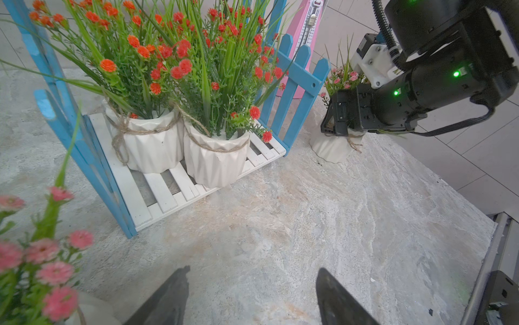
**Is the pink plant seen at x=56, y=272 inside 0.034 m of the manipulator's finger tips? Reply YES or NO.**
NO.

